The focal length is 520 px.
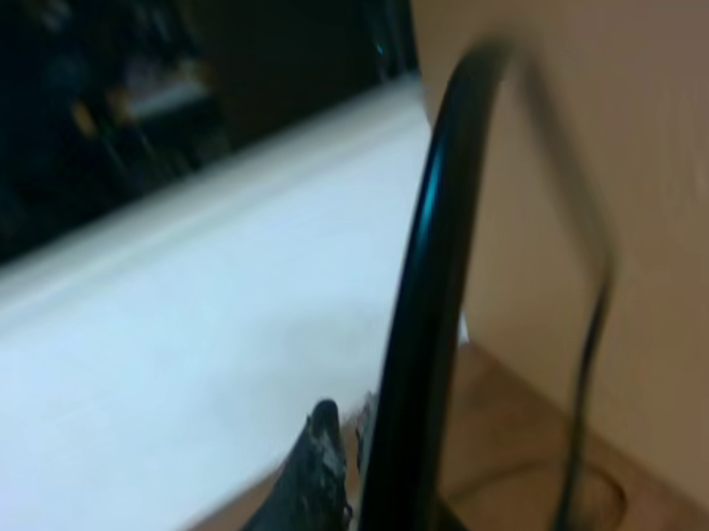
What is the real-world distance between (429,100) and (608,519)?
1.606 feet

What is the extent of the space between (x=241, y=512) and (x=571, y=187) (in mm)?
540

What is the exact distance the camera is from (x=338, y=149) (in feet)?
1.838

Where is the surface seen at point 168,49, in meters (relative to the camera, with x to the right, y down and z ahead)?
(-0.218, -0.253, 0.593)

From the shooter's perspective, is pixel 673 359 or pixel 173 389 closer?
pixel 673 359

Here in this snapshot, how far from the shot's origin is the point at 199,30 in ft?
1.896

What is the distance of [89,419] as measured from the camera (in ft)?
1.689

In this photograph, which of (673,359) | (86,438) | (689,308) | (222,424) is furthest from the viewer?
(222,424)

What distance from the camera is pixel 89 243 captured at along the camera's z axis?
1.587 feet

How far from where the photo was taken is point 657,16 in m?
0.342

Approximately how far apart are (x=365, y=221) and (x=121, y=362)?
308 millimetres

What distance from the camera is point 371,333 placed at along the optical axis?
688 mm

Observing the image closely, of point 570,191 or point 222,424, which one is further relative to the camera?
point 222,424

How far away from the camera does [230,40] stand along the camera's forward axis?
0.587 metres

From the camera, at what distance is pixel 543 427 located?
648 millimetres

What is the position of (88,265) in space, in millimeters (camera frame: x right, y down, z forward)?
(-249, 0, 473)

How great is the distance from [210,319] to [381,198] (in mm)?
241

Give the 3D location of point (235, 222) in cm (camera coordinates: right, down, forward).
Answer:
(-12.2, -4.4, 52.5)

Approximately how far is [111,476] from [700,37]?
0.652 meters

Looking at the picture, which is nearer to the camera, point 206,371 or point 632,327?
point 632,327

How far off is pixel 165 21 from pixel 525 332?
1.868 ft

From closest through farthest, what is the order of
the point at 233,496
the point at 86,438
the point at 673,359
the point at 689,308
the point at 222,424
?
the point at 689,308 → the point at 673,359 → the point at 86,438 → the point at 222,424 → the point at 233,496

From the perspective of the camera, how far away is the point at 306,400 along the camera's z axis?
669mm
